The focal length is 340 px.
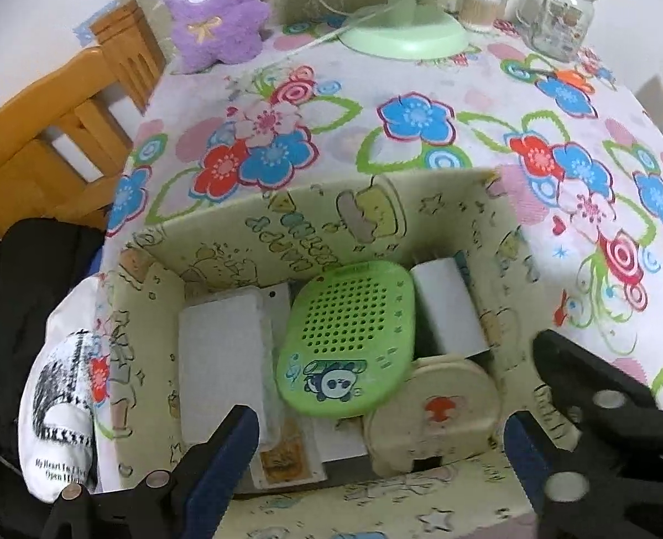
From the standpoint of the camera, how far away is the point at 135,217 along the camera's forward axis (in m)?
0.297

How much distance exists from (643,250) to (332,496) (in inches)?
13.11

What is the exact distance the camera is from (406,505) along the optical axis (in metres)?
0.110

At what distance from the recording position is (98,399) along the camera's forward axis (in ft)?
0.740

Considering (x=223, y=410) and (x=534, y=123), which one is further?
(x=534, y=123)

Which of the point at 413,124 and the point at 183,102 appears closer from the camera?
the point at 413,124

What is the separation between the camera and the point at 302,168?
11.39 inches

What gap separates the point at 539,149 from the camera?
27.7 centimetres

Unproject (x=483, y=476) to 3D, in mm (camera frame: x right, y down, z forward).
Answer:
(65, 90, 118)

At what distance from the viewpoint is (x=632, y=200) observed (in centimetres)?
24.3

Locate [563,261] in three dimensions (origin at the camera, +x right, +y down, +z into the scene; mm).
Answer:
(182, -12, 225)

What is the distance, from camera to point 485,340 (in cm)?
16.0

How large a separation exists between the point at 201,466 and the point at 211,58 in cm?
48.1

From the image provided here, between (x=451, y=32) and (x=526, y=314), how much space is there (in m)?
0.420

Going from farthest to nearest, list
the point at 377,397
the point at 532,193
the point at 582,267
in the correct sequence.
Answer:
the point at 532,193, the point at 582,267, the point at 377,397

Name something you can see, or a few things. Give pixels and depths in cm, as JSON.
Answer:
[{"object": "green case", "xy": [345, 340], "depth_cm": 16.4}, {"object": "white block", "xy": [224, 368], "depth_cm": 16.3}, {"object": "round cream case", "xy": [437, 423], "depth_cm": 15.4}, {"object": "flat card", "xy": [287, 462], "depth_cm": 16.5}, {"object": "box", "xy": [320, 517], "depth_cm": 11.5}]

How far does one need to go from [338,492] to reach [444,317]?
0.358 ft

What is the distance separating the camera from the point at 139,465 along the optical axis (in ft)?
0.389
